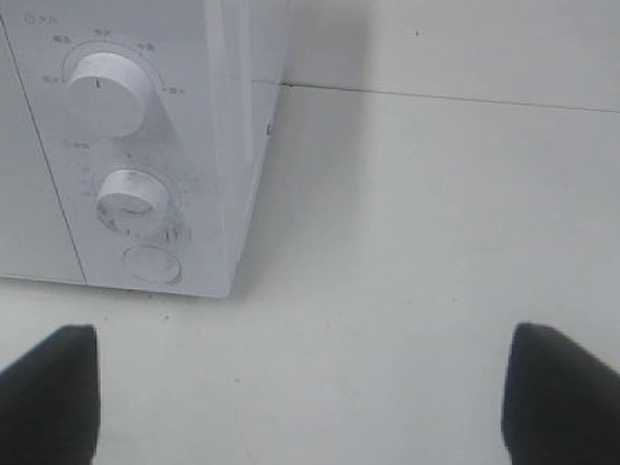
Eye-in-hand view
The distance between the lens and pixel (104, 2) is 0.30 meters.
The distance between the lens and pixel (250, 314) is 0.47 meters.
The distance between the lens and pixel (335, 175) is 0.55 meters.
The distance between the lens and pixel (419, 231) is 0.52 meters.
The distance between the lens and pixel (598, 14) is 0.71 meters.
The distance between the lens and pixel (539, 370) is 0.11 meters.
